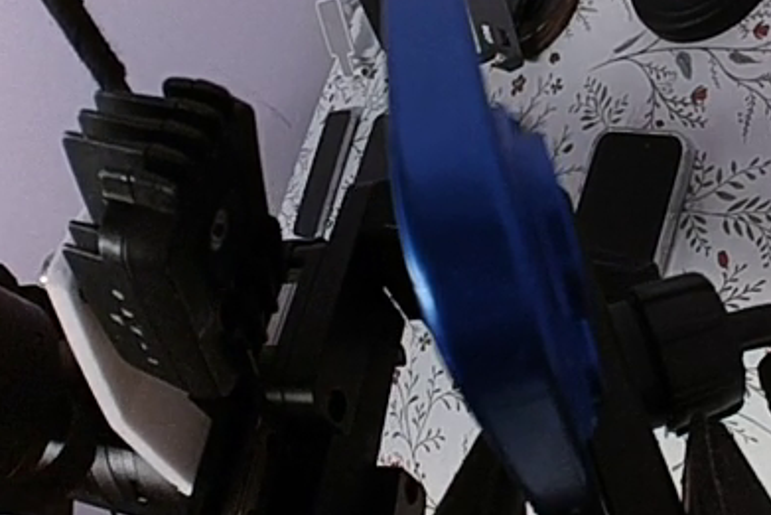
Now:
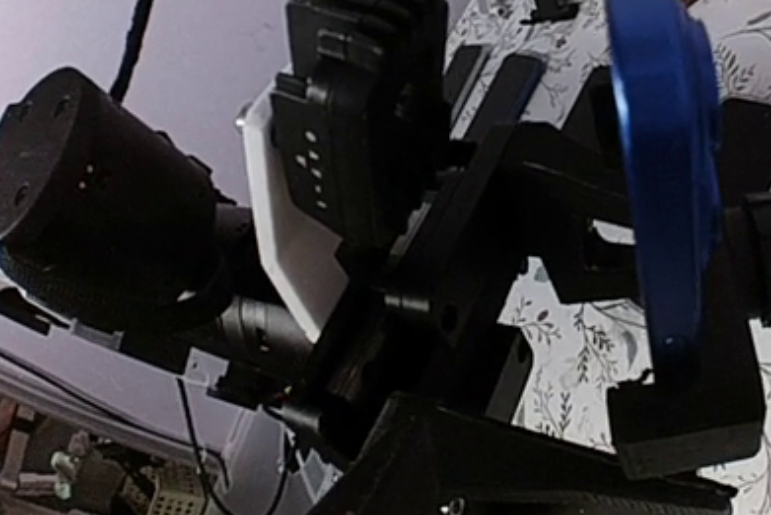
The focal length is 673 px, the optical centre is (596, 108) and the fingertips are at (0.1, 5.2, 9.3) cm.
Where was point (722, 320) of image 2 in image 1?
[623, 455]
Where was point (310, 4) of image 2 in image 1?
[88, 138]
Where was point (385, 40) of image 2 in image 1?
[176, 174]
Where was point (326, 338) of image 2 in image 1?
[200, 488]
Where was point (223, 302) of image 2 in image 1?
[89, 455]
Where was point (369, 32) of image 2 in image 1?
[157, 166]
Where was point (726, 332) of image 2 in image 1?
[631, 469]
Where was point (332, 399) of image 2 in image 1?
out of view
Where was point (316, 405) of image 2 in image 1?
out of view
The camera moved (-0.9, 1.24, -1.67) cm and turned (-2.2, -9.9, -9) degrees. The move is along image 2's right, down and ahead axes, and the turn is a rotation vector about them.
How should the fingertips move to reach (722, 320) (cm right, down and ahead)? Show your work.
Match in image 1: (623, 455)
Lens distortion: too large to triangulate
Depth ≈ 10.3 cm
Right of the camera ≈ 2.0 cm
Down from the camera ≈ 3.4 cm
From the fingertips = (right, down, depth) − fingertips = (2.0, 3.4, 10.3) − (0.1, 5.2, 9.3) = (1.9, -1.8, 1.0) cm
Would the fingertips close on that exact spot? no
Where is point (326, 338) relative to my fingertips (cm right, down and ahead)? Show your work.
Match in image 1: (200, 488)
Lens distortion: too large to triangulate
Depth ≈ 14.5 cm
Right of the camera ≈ -6.4 cm
Down from the camera ≈ 5.5 cm
From the fingertips = (right, down, depth) − fingertips = (-6.4, 5.5, 14.5) − (0.1, 5.2, 9.3) = (-6.5, 0.3, 5.2) cm
Would the fingertips close on that exact spot? no
